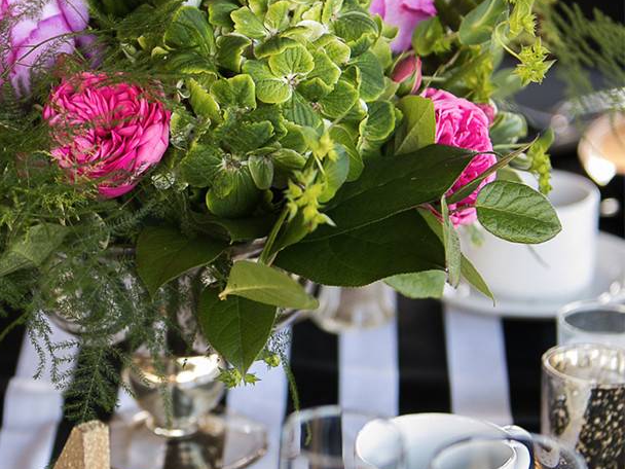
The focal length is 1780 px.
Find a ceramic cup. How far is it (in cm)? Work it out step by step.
Location: (549, 256)
Endpoints: (492, 291), (599, 203)
Size in pixels = √((599 − 492)² + (291 − 203)²) = 139 px
True size ≈ 11.0 cm
Distance = focal length × true size / size in pixels = 1780 × 11.0 / 139 = 140.9 cm
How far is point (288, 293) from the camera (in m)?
0.966
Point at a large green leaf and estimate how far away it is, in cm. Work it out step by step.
Location: (366, 251)
Endpoints: (273, 263), (440, 241)
Size in pixels = √((440 − 273)² + (263 − 241)²) = 168 px
True size ≈ 9.6 cm
Distance = focal length × true size / size in pixels = 1780 × 9.6 / 168 = 101.7 cm
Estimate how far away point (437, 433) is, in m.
1.072
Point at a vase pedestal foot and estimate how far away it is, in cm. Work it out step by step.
Location: (184, 451)
Endpoints: (110, 451), (266, 444)
Size in pixels = √((266 − 110)² + (451 − 444)²) = 156 px
True size ≈ 11.1 cm
Distance = focal length × true size / size in pixels = 1780 × 11.1 / 156 = 126.7 cm
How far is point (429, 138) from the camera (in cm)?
104.6
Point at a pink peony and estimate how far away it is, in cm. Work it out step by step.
Location: (464, 136)
Endpoints: (453, 95), (475, 218)
Size in pixels = √((475 − 453)² + (218 − 95)²) = 125 px
True size ≈ 7.4 cm
Distance = focal length × true size / size in pixels = 1780 × 7.4 / 125 = 105.4 cm
